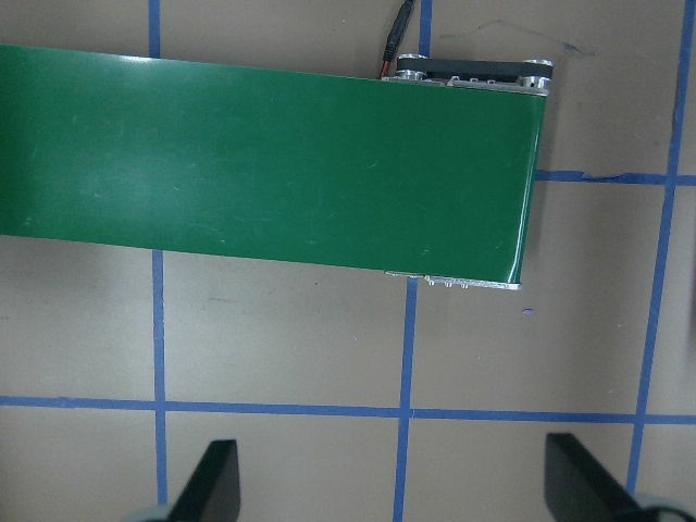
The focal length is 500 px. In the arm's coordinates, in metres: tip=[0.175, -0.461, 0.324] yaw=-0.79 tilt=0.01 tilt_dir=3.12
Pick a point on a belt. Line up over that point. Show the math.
Belt: pixel (261, 163)
Going straight down, the gripper lands at: (366, 288)
Gap right in the picture ~ -0.085 m
Gap up in the picture ~ 0.113 m
Picture right, in the arm's axes = (cos(yaw), sin(yaw)) = (cos(-0.79), sin(-0.79)) = (0.704, -0.710)
Picture up, in the arm's axes = (-sin(yaw), cos(yaw)) = (0.710, 0.704)
Move = gap right * picture right + gap up * picture up = -0.085 * (0.704, -0.710) + 0.113 * (0.710, 0.704) = (0.020, 0.140) m
Goal = tip + move = (0.175, -0.461) + (0.020, 0.140) = (0.195, -0.321) m
Length of the move = sqrt(0.020**2 + 0.140**2) = 0.141 m
Already lined up (within 0.02 m)? 0.141 >= 0.02, so no
